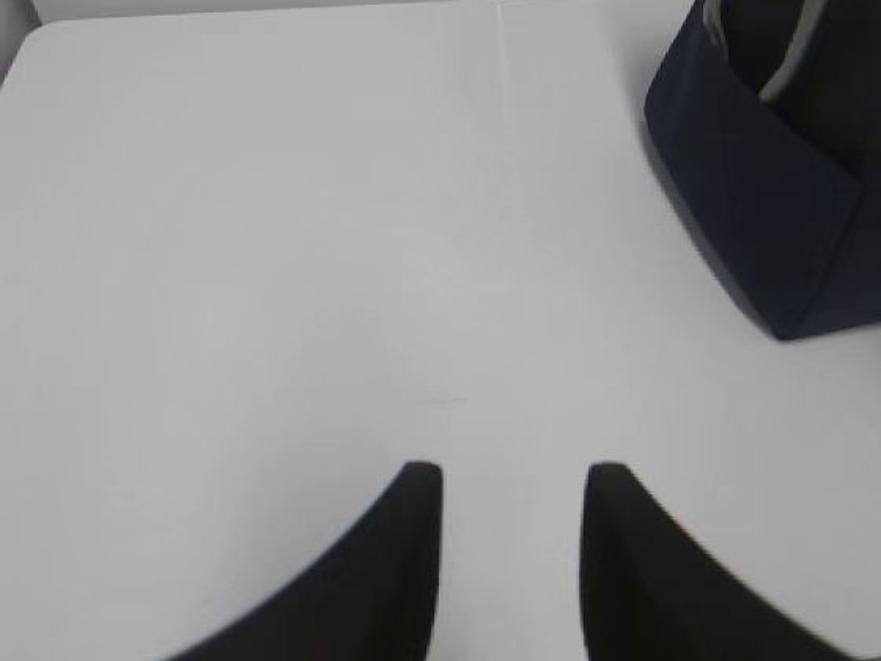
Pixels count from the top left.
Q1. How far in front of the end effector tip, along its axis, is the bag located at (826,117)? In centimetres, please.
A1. Something like 29.0 cm.

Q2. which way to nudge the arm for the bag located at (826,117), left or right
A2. That's right.

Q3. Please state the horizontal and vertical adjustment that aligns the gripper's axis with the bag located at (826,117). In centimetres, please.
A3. Move the gripper 15.3 cm right and 3.5 cm up.

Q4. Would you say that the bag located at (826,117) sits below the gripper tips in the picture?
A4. No.

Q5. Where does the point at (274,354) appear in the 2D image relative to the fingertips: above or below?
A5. In the 2D image, the point at (274,354) is above the fingertips.

